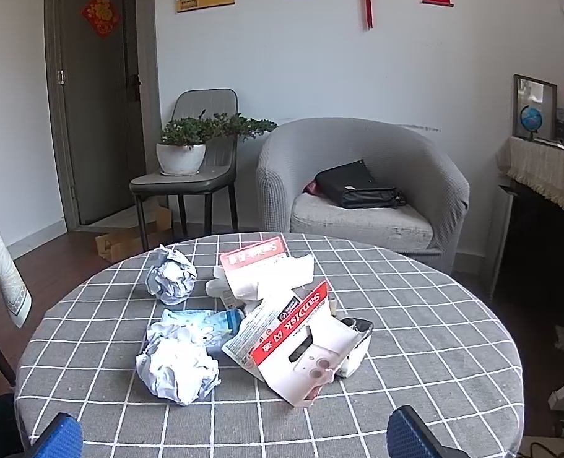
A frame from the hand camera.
From the look of it, the point at x=454, y=57 is 1.5 metres from the camera.
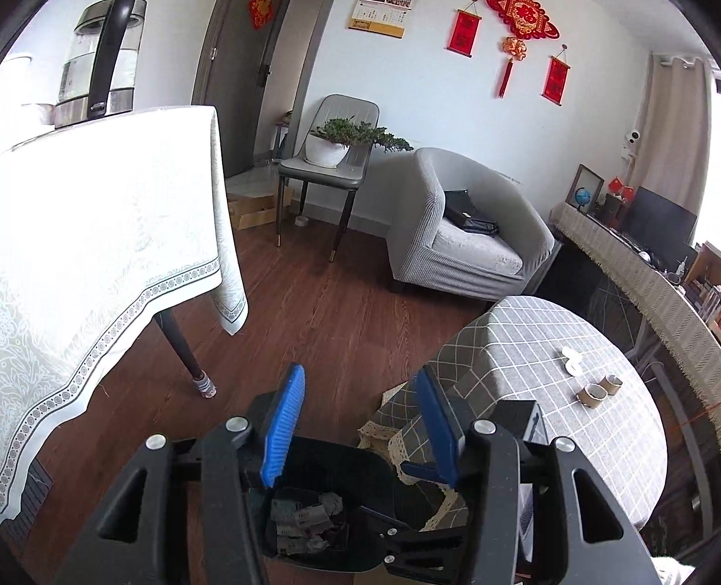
From the look of it, the point at x=225, y=139 is 2.0 metres from the camera.
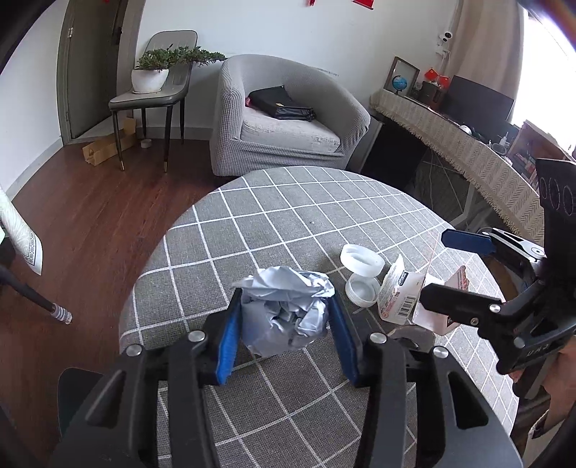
From the look of it, the point at x=263, y=234 is 0.2 metres from the camera.
